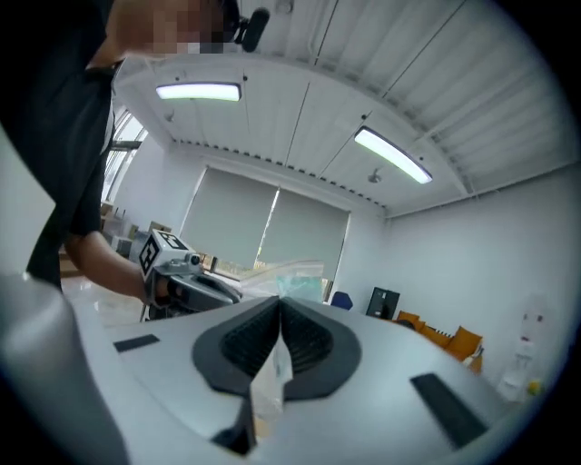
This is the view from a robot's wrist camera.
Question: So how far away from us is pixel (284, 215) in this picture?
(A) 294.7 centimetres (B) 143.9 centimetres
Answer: (A) 294.7 centimetres

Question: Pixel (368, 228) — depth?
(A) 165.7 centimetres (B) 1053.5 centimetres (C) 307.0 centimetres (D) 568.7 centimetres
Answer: (C) 307.0 centimetres

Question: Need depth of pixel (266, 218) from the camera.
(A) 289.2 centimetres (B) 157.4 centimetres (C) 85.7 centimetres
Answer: (A) 289.2 centimetres

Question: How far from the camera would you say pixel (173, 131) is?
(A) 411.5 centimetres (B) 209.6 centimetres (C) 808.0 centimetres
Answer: (B) 209.6 centimetres

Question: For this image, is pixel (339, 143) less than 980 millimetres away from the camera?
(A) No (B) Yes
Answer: (A) No

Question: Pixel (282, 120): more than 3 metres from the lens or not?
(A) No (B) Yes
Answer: (A) No

